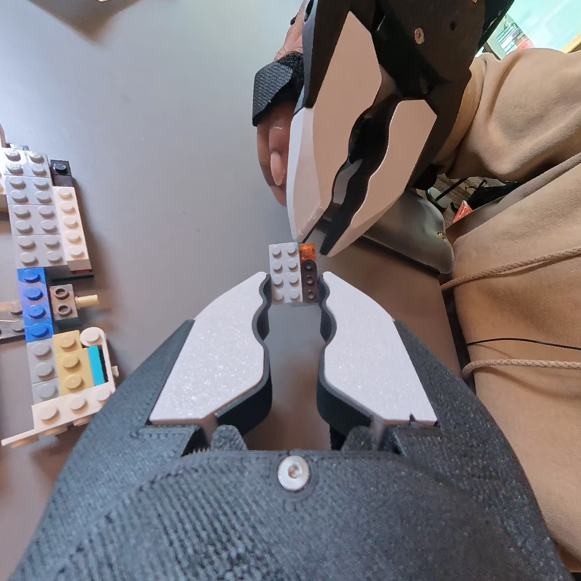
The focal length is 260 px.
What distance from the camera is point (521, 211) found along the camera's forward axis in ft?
0.785

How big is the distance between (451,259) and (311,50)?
27.0cm

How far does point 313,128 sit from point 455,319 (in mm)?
256

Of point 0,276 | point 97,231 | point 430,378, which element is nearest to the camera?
point 430,378

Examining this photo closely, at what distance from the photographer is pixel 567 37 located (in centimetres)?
314.0

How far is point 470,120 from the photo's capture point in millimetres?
292

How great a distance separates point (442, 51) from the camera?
125mm

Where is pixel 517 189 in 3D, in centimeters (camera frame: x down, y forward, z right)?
(-10.3, 26.5, 23.4)

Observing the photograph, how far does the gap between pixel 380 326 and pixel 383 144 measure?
0.096 m

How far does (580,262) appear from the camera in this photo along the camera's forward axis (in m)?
0.192

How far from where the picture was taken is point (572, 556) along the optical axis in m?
0.177

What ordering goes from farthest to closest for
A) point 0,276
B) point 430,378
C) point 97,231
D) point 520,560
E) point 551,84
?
1. point 551,84
2. point 97,231
3. point 0,276
4. point 430,378
5. point 520,560

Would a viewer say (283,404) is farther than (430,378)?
Yes

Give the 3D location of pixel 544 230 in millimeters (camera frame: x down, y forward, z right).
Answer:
(-50, 219, 216)

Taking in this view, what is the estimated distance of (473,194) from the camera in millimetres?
2323

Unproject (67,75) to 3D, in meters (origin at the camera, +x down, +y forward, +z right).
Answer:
(-0.141, 0.178, -0.147)

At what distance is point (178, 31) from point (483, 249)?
1.183 ft

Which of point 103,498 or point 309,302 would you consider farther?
point 309,302

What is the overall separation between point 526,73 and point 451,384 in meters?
0.363

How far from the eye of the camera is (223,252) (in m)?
0.179

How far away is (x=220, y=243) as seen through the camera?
0.181 meters

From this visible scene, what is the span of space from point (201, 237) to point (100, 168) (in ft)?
0.228

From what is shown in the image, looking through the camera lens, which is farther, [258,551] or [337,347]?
[337,347]
